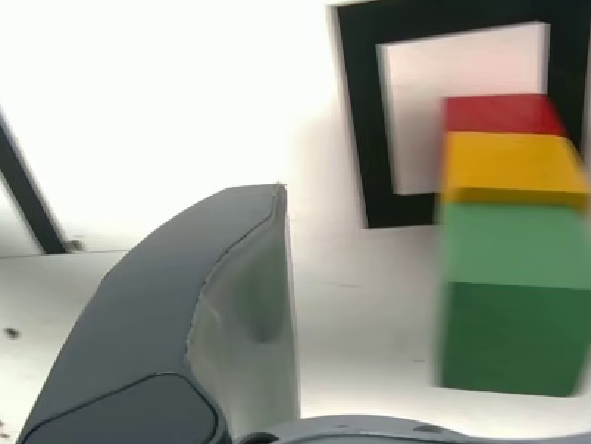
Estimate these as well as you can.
Operator: Tell me which of the point at [322, 15] and the point at [372, 253] sits nearer to the lens.
A) the point at [322, 15]
B) the point at [372, 253]
Robot: A
Operator: Tell me which of the point at [250, 116] and the point at [377, 310] sits nearer to the lens.
A) the point at [377, 310]
B) the point at [250, 116]
Robot: B
Operator: Tell me which of the point at [521, 258] and the point at [299, 128] sits nearer to the lens.
A) the point at [299, 128]
B) the point at [521, 258]
Robot: B
Operator: Depth reading at the point at [210, 88]?
A) 10 in
B) 20 in
Robot: A
